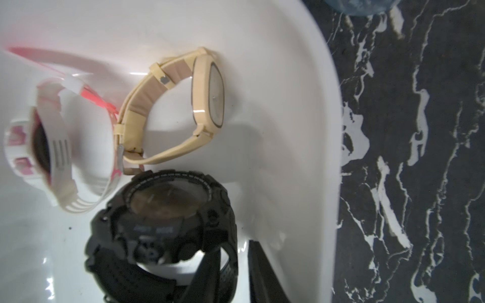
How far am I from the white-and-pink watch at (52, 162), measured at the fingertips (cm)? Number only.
11.3
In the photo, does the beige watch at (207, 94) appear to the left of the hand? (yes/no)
yes
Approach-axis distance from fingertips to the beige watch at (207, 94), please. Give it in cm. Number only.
2.0
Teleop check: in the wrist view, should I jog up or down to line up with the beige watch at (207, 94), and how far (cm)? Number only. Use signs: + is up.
7.5
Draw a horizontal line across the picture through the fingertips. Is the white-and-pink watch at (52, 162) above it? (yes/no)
yes
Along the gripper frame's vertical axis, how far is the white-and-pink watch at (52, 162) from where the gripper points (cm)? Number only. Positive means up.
4.3
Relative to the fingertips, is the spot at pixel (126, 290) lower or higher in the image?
lower
